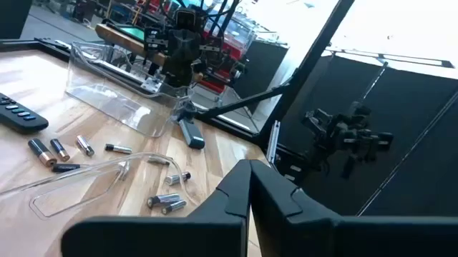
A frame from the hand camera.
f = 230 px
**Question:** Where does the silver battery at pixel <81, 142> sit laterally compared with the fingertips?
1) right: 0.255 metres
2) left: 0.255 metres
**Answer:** 2

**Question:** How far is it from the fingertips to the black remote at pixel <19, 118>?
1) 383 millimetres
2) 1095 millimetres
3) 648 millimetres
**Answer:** 1

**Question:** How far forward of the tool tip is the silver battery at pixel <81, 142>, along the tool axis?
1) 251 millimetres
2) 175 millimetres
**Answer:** 1

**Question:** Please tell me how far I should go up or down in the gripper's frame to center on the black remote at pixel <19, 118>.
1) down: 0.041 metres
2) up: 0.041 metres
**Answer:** 1

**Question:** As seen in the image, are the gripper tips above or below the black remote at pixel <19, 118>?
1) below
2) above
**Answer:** 1

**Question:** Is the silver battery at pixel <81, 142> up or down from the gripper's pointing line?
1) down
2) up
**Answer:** 1

